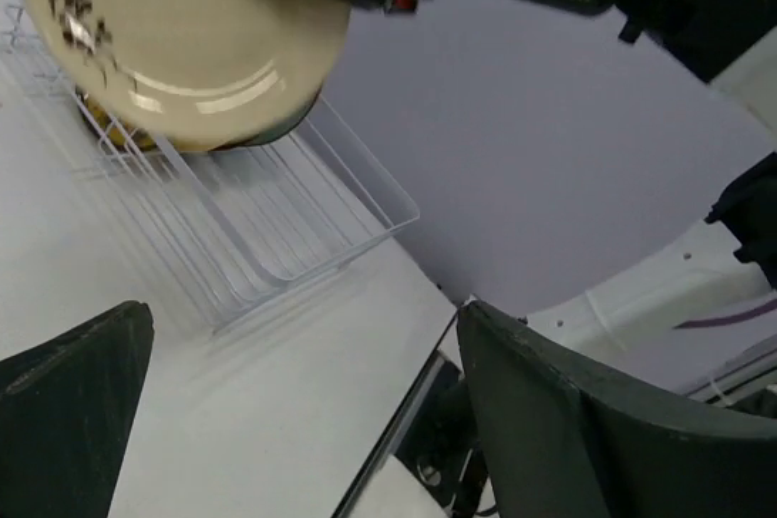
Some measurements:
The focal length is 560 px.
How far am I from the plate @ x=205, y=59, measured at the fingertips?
It measures 0.180 m.
